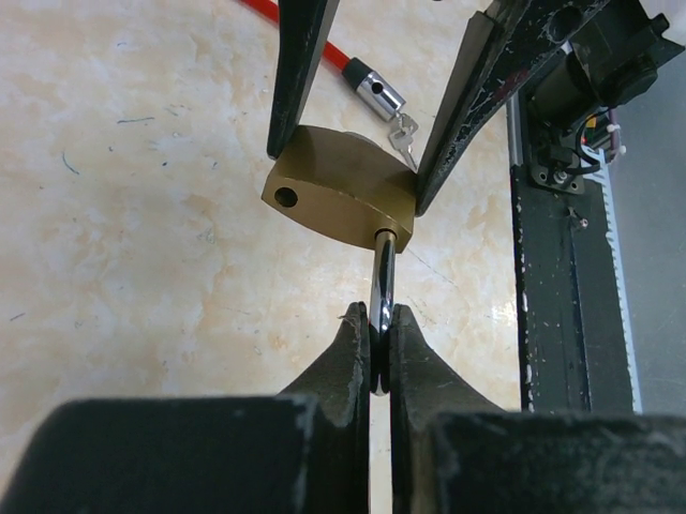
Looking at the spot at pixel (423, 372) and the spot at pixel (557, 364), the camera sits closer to the spot at pixel (423, 372).
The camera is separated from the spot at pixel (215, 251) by 0.335 m.
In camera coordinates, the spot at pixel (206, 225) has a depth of 0.339 m.
